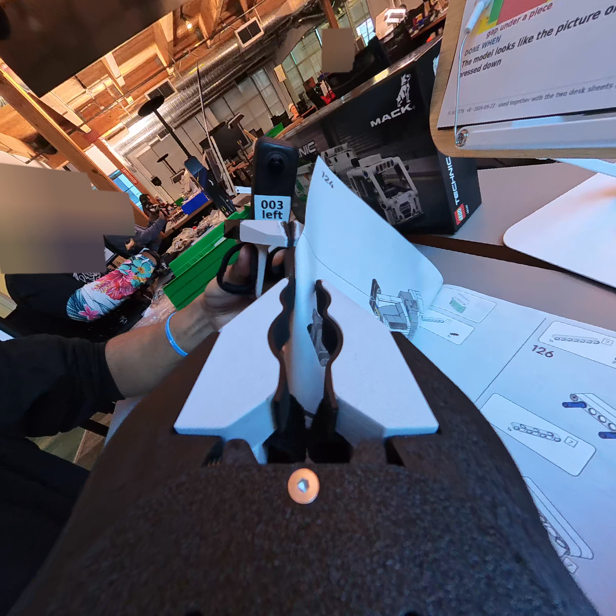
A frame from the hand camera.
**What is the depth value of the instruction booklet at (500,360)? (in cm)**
Looks like 20.3 cm.

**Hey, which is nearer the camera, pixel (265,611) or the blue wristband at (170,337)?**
That would be pixel (265,611).

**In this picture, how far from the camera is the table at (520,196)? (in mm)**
I'd say 322 mm.

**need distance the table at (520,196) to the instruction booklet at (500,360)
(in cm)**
They're about 24.4 cm apart.

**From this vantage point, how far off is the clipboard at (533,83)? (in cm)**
That's 16.4 cm.

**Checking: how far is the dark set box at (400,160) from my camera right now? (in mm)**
Depth: 312 mm.

